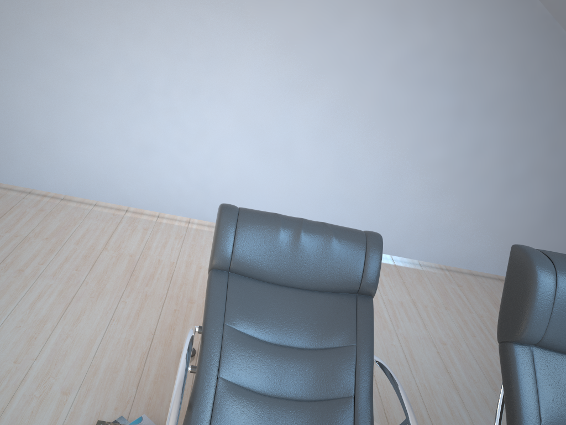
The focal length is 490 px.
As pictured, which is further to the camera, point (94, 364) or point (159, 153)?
point (159, 153)

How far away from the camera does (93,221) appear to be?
12.0 ft

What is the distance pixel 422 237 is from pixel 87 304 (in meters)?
2.67

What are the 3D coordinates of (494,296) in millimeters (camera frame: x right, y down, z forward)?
(1732, 686, 4015)

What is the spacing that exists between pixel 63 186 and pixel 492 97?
11.0ft

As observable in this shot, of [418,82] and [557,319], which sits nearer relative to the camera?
[557,319]

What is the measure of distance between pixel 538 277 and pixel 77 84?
10.5ft

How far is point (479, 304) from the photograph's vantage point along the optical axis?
151 inches

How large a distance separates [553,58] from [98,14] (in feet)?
10.6

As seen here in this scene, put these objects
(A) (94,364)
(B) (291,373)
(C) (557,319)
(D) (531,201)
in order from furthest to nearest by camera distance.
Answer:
(D) (531,201)
(A) (94,364)
(B) (291,373)
(C) (557,319)

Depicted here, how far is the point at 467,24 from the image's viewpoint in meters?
3.45

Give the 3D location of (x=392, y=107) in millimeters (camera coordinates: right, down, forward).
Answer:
(816, -787, 3665)

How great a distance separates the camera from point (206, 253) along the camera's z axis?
360 cm

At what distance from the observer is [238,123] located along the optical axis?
3668 millimetres

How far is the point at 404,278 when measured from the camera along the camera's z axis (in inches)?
155

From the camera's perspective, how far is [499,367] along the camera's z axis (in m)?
3.13

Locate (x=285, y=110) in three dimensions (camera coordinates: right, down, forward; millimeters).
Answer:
(18, -754, 3644)

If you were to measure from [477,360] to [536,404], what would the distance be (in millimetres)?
1744

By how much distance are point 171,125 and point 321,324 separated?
7.28 ft

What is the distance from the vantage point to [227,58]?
3477 mm

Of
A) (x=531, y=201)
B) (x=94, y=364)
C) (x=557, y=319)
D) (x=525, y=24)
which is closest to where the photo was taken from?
(x=557, y=319)

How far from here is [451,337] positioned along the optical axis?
3312mm

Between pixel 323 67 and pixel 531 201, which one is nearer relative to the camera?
pixel 323 67
